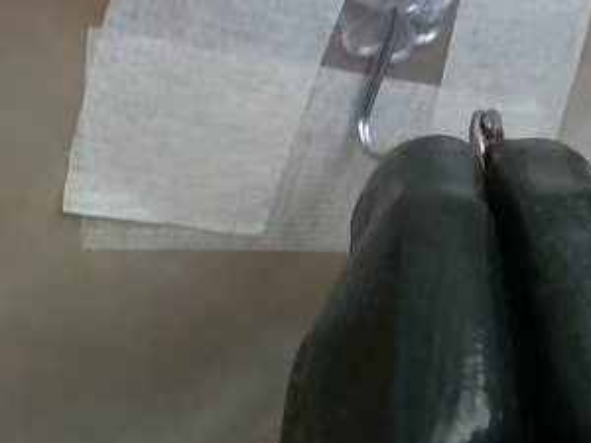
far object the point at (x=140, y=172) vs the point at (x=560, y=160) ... the point at (x=140, y=172)
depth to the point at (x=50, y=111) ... 10.6 cm
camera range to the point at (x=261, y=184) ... 12.5 cm
